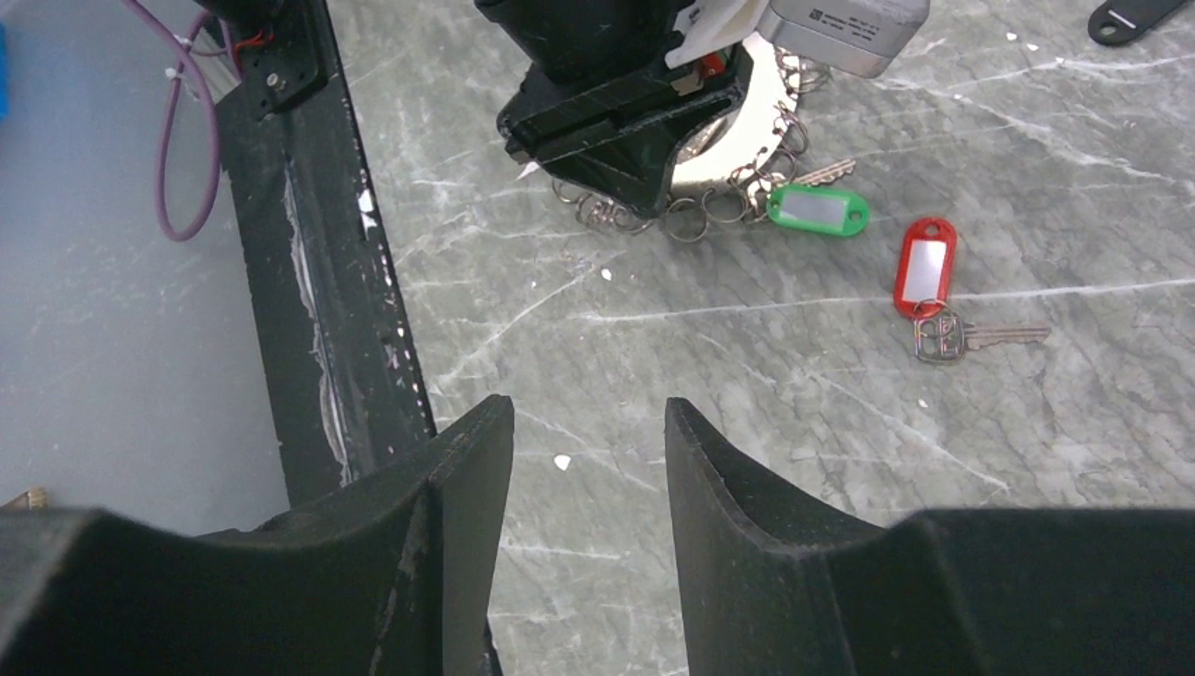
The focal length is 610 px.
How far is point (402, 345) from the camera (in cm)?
38.9
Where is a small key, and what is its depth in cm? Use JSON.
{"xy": [827, 175], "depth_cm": 30.8}
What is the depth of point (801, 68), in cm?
32.2
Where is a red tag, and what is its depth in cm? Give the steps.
Pixel: (932, 238)
Edges: (915, 318), (935, 219)
Size in the image = √((935 − 915)² + (318 − 219)²) = 101 px
Physical size ≈ 4.9 cm
Distance = focal length × physical size ÷ size in the image = 610 × 4.9 ÷ 101 = 29.6 cm
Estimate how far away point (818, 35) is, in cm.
18.2
